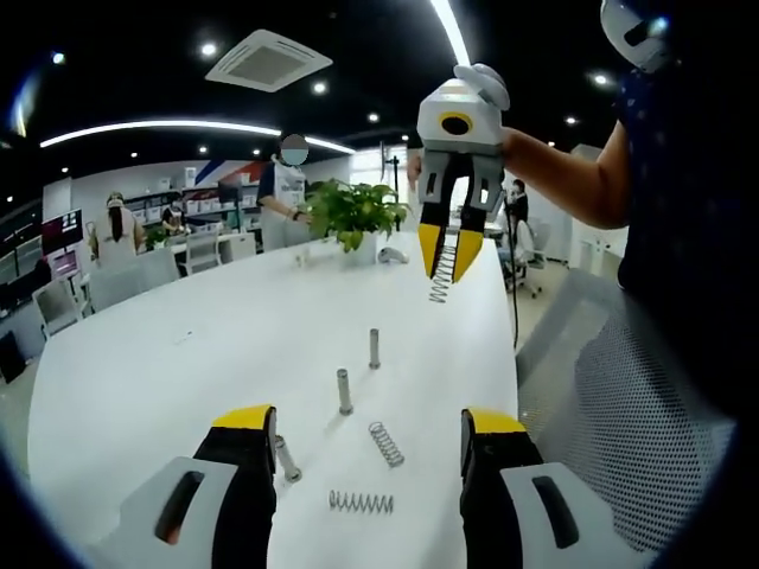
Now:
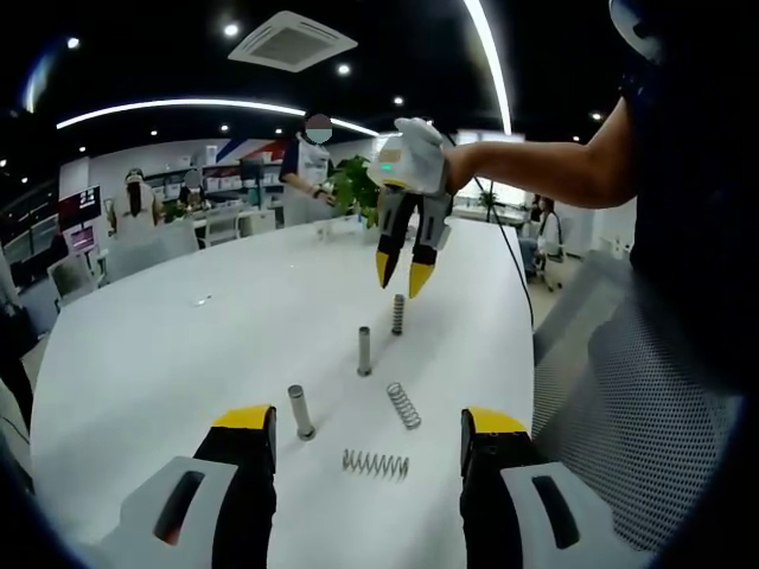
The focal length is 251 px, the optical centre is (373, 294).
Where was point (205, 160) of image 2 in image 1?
[184, 183]
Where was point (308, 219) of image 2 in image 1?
[287, 243]
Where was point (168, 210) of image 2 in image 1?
[149, 234]
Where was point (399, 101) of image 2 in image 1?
[374, 118]
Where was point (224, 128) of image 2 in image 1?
[203, 150]
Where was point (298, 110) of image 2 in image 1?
[274, 131]
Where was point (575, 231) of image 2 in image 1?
[554, 235]
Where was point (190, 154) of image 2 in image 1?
[169, 177]
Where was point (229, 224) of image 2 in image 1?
[209, 248]
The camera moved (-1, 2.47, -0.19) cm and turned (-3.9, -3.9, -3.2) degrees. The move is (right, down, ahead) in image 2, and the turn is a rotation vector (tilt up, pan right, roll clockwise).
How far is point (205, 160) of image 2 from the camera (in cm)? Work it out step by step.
Same point in image 1: (184, 183)
Lens distortion: too large to triangulate
Depth ~ 378.1 cm
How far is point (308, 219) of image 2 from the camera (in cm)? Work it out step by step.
Same point in image 1: (287, 243)
Lens distortion: small
With the camera's turn undone = (287, 243) rotated by (3.9, 3.9, 3.2) degrees = (308, 222)
Shift in y = 222 - 219 = 3 px, too small to triangulate
Depth ~ 142.5 cm
